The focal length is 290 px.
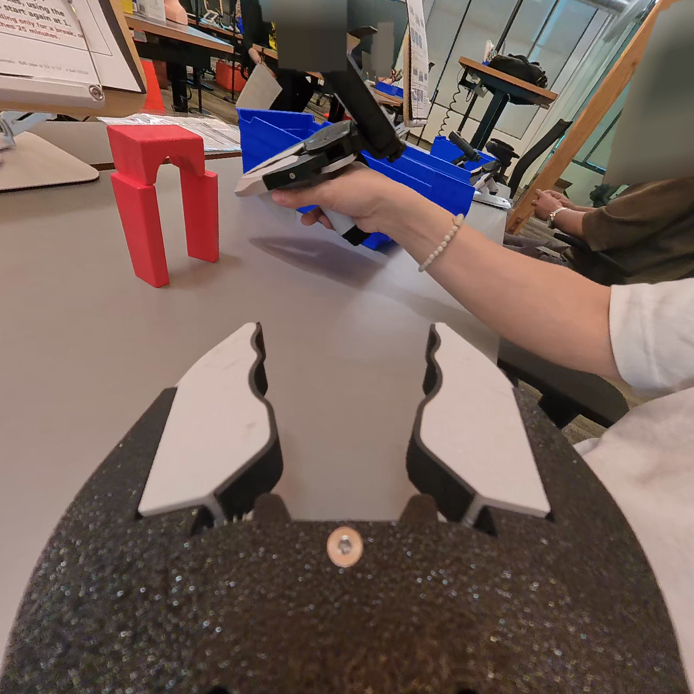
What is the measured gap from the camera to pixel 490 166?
1.151 meters

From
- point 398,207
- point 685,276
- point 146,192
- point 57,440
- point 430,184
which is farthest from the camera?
point 685,276

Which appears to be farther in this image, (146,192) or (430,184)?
(430,184)

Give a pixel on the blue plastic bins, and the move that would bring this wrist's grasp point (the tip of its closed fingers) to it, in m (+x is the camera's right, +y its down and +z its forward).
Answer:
(420, 172), offset (0.142, -0.323, 0.416)

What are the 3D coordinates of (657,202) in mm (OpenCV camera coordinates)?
(790, -369, 741)

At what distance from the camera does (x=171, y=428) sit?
0.075 meters

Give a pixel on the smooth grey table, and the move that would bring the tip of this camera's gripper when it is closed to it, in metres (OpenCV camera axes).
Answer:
[75, 338], offset (-0.203, 0.004, 0.075)

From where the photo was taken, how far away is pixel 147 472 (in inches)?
2.53

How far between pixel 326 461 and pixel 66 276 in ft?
0.910

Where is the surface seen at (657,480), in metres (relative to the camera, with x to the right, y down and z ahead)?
(0.229, 0.099, 0.215)

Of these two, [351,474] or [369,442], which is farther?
[369,442]

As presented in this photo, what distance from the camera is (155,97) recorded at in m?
2.575

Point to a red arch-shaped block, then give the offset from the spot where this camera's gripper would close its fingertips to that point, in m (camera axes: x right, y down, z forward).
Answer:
(157,150), offset (-0.140, -0.136, 0.074)

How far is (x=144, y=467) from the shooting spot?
6.5cm

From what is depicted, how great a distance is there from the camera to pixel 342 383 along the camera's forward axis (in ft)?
0.854

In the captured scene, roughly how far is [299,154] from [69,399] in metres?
0.300

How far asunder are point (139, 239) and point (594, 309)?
440 millimetres

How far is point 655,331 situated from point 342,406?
0.979ft

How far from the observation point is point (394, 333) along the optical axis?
1.095 feet

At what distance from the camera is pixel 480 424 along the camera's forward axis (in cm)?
7.6
